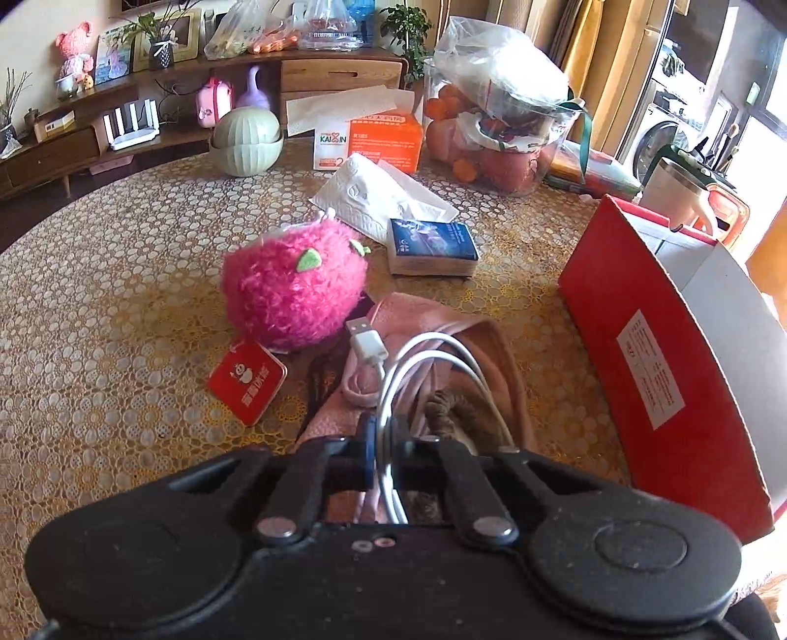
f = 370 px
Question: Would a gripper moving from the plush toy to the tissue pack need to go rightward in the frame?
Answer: yes

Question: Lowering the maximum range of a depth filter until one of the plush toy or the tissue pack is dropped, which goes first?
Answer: the tissue pack

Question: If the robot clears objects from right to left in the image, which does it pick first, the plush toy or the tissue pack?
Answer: the tissue pack

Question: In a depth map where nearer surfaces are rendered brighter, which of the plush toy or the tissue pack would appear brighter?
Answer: the plush toy

